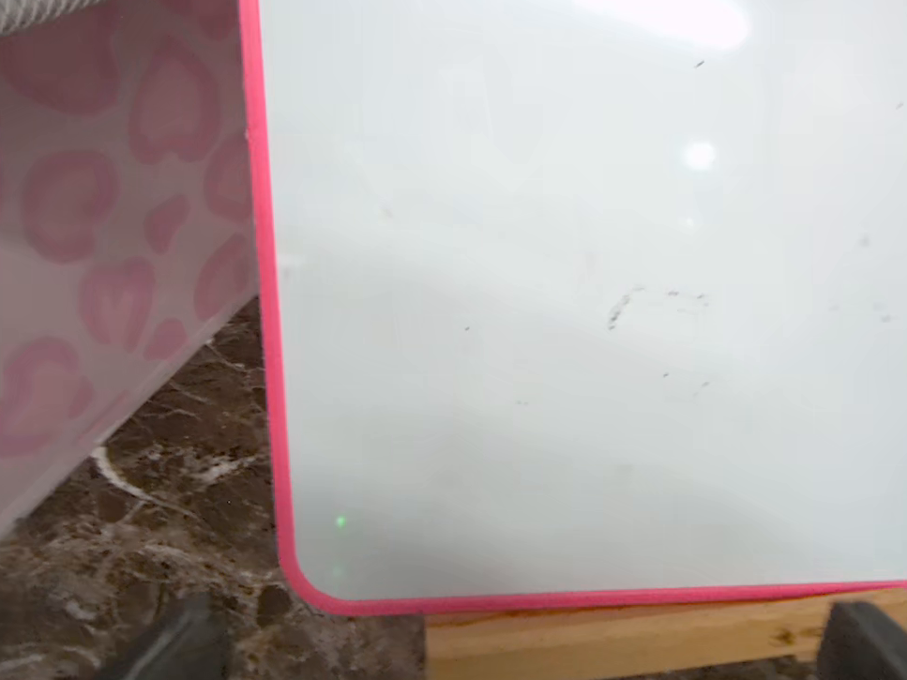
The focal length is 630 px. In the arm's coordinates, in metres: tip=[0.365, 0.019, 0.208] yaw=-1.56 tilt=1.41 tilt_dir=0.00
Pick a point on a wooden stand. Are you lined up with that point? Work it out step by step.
Wooden stand: pixel (490, 654)
Going straight down, the gripper lands: below the picture
Gap right in the picture ≈ 0.001 m
Gap up in the picture ≈ 0.058 m
Picture right, in the arm's axes = (cos(yaw), sin(yaw)) = (cos(-1.56), sin(-1.56)) = (0.011, -1.000)
Picture up, in the arm's axes = (-sin(yaw), cos(yaw)) = (1.000, 0.011)
Move = gap right × picture right + gap up × picture up = 0.001 × (0.011, -1.000) + 0.058 × (1.000, 0.011) = (0.058, 0.000) m
Target = tip + move = (0.365, 0.019) + (0.058, 0.000) = (0.423, 0.019) m
Distance to move = √(0.058² + 0.000²) = 0.058 m
Lined up (within 0.02 m)? 0.058 ≥ 0.02, so no
